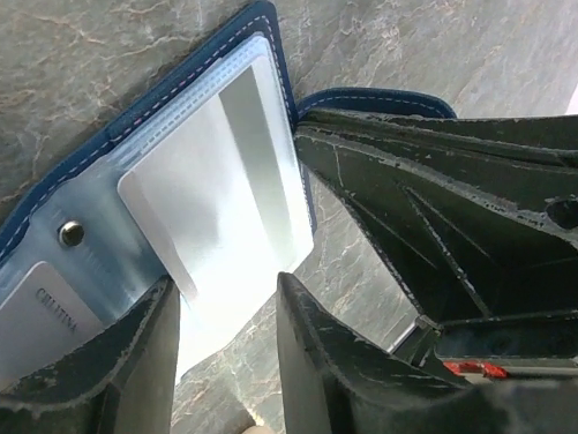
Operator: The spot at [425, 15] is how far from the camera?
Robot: It's 21.3 centimeters away.
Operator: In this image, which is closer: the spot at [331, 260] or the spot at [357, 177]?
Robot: Should be the spot at [357, 177].
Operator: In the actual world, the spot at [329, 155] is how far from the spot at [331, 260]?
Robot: About 9.9 centimeters, straight-line.
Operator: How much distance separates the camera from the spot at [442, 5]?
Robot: The depth is 22.0 centimeters.
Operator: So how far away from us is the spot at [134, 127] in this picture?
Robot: Close to 11.4 centimeters.
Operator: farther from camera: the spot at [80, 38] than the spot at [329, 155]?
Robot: no
